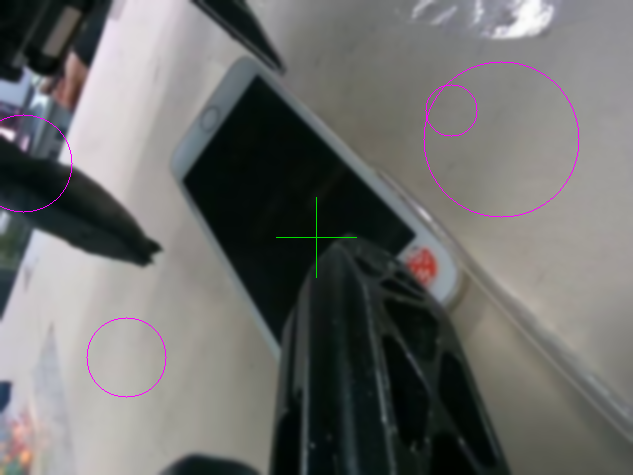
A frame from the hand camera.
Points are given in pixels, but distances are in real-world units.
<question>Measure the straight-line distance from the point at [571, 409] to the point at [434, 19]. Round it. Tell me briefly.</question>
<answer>approx 11 centimetres</answer>
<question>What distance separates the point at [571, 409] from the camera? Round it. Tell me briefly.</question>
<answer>Roughly 8 centimetres.</answer>
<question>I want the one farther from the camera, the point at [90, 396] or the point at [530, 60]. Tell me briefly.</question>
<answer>The point at [90, 396] is the more distant one.</answer>
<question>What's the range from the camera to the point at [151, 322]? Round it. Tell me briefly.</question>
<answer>I'd estimate 22 centimetres.</answer>
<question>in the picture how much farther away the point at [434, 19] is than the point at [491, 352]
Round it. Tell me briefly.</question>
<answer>3 centimetres more distance.</answer>
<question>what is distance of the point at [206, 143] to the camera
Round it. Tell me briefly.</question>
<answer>That's 19 centimetres.</answer>
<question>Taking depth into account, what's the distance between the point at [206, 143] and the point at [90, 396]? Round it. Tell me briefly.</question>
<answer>It comes to 19 centimetres.</answer>
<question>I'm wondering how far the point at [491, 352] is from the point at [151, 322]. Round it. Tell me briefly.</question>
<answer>roughly 18 centimetres</answer>
